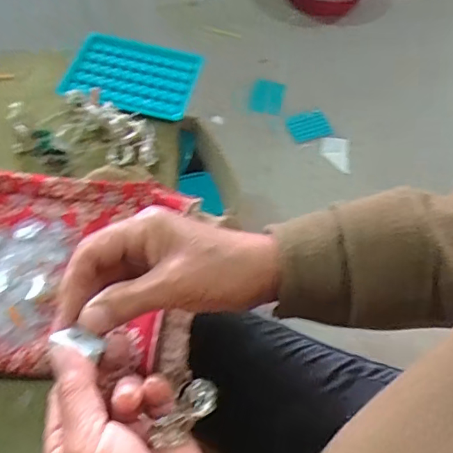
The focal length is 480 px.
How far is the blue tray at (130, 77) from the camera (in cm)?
50.3
